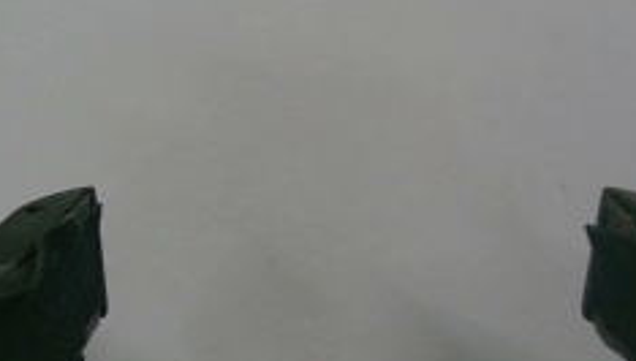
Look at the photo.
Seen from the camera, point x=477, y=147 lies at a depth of 15.6 cm.
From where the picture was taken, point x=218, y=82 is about 16.0 cm away.
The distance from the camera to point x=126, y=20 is 17.0 cm.
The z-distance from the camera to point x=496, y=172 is 15.2 cm.
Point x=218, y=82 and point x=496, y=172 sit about 7.7 cm from each other.
